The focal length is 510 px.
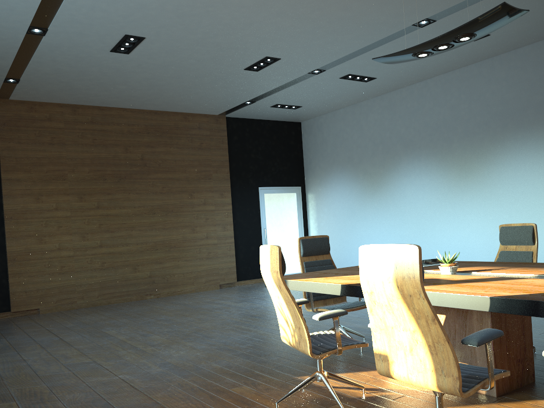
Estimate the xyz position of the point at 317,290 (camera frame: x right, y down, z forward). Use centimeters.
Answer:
(35, 66, 391)

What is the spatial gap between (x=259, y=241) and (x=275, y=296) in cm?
801

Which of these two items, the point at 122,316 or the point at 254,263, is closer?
the point at 122,316

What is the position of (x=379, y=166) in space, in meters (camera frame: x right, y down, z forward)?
(2.17, -0.75, 10.42)

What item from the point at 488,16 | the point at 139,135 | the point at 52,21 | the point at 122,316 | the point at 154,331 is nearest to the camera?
the point at 488,16

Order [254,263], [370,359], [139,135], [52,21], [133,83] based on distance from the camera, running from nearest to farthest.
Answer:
1. [370,359]
2. [52,21]
3. [133,83]
4. [139,135]
5. [254,263]

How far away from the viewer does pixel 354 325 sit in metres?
6.09

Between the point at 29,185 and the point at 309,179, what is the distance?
20.1ft

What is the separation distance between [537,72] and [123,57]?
6.01 meters

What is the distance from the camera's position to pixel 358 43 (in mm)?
7284

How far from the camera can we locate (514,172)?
809 cm

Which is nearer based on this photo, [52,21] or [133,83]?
[52,21]

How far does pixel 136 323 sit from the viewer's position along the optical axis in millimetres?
7203

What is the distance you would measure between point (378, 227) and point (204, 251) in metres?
3.62

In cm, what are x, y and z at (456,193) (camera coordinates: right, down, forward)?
(320, -17, 896)

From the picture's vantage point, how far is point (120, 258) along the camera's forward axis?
381 inches

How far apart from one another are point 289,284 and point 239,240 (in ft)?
23.4

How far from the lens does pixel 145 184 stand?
33.1 ft

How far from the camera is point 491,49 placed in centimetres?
798

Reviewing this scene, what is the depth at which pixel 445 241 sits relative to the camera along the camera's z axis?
9147 millimetres

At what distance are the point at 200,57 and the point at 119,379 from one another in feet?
15.4

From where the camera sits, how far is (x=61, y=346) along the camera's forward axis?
5.98 metres

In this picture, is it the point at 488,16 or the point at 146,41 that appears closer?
the point at 488,16
